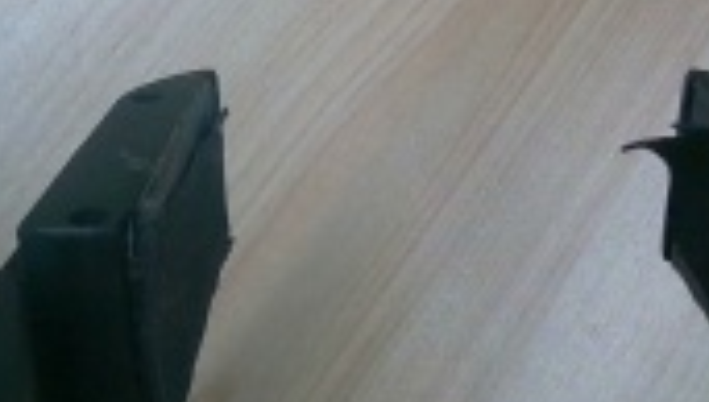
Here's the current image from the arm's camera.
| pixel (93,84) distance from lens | 17.1 centimetres |
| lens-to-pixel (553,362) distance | 17.0 centimetres |
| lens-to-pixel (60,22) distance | 17.3 centimetres |
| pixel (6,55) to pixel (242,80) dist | 4.5 centimetres |
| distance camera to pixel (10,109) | 16.9 centimetres |
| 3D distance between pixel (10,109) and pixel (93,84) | 1.6 centimetres |
